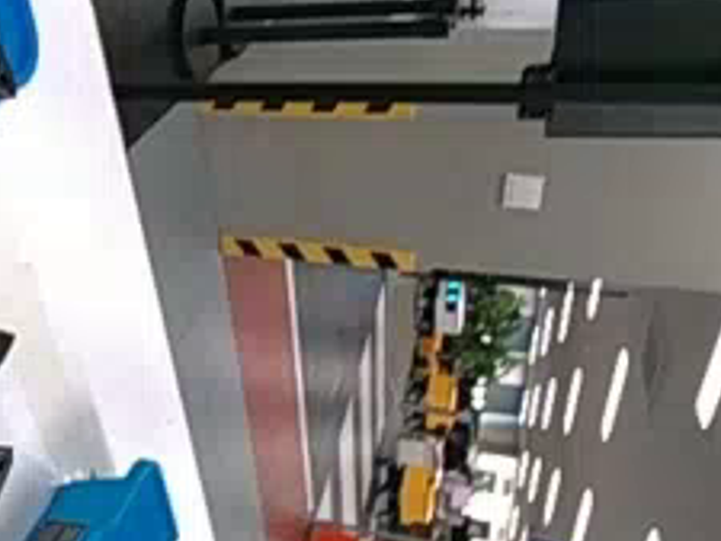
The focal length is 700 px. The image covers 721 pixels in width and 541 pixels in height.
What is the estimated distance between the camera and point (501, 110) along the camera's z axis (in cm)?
235.2

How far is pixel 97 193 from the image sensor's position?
1.775 feet

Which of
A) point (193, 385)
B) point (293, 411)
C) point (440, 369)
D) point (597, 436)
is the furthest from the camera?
point (440, 369)

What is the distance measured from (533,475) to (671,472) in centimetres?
532.5

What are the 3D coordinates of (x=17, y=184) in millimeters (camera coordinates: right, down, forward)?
(-232, -59, 442)

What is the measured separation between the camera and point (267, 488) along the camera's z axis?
391.4cm

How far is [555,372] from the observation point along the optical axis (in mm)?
10745

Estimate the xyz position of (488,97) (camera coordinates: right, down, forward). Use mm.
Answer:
(269, -375, 1557)

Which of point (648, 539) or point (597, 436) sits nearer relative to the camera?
point (648, 539)

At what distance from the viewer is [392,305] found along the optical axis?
7.93 meters

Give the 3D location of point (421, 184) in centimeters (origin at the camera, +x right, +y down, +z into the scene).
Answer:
(20.5, -31.0, 254.1)

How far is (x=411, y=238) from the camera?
105.01 inches

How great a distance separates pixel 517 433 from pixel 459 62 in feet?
32.77

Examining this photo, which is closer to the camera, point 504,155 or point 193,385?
point 504,155

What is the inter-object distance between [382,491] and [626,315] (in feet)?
11.12

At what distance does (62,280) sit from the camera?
505 mm

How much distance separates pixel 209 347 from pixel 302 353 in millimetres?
1573

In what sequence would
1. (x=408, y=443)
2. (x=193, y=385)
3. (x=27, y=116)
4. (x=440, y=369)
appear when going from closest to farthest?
(x=27, y=116) → (x=193, y=385) → (x=408, y=443) → (x=440, y=369)

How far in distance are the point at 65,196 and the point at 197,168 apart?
83.46 inches

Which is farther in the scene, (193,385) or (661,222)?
(193,385)

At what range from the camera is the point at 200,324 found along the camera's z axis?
106.75 inches

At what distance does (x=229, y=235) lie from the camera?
2.80 m

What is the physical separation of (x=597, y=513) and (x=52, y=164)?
7.92 m
